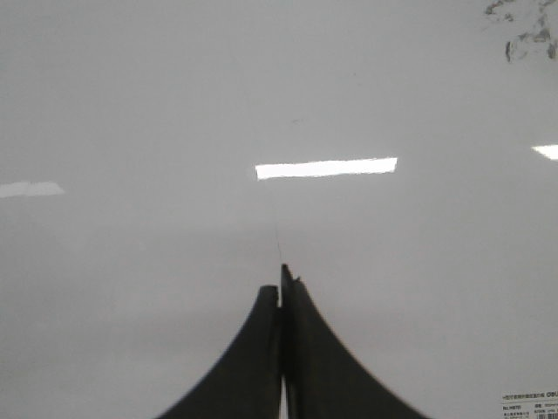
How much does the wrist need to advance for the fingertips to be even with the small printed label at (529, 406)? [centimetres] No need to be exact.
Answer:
14 cm
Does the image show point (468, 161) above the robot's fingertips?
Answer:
yes
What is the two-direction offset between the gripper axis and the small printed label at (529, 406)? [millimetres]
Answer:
right by 174 mm / down by 171 mm
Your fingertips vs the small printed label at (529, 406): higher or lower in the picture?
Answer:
higher
